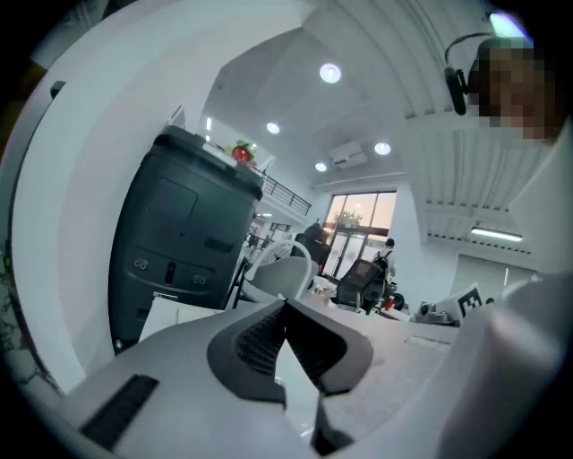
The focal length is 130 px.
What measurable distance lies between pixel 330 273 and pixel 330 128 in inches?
235.08

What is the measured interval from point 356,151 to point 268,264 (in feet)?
18.903

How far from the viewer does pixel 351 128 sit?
3.818 metres

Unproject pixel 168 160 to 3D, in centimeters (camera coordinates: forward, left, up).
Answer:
(35.7, 41.5, 24.9)

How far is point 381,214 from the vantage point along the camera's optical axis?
16.442ft

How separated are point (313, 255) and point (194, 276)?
1385 mm

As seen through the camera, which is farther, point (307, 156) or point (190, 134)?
point (307, 156)

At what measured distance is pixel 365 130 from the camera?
3627mm

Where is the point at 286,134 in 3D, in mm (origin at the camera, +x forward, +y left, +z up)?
(4985, -2, 4011)

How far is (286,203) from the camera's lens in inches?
269.51

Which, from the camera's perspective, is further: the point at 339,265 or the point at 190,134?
the point at 339,265

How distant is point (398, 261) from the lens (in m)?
3.589

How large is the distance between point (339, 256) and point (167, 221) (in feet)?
20.506

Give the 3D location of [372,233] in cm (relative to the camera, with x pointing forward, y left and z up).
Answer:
(510.8, -360.2, -13.3)

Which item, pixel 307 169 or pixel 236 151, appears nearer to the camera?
pixel 236 151

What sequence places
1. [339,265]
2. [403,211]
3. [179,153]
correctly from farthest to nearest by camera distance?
1. [339,265]
2. [403,211]
3. [179,153]

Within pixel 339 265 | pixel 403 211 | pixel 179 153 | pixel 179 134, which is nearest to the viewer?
pixel 179 134

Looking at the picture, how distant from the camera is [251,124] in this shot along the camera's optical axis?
15.418ft

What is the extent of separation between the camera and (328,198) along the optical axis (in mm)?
7087

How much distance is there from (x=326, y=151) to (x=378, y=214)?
3551 mm

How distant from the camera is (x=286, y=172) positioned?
6747mm

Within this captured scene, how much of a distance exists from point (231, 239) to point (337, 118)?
17.458ft

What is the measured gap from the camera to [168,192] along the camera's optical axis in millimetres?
374
